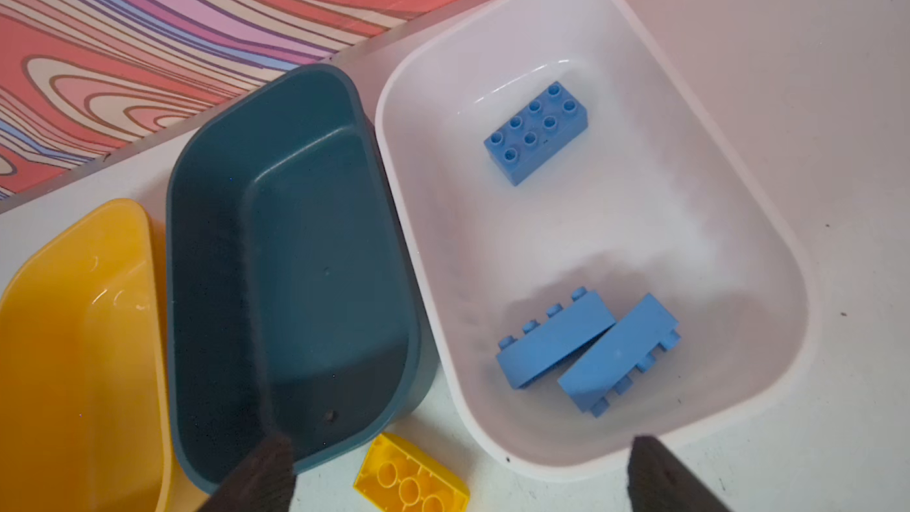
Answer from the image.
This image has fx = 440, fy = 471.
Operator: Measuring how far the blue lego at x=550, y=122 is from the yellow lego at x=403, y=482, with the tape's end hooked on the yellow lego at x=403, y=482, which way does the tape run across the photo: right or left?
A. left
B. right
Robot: B.
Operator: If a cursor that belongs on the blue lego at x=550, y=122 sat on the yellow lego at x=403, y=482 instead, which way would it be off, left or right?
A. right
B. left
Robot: B.
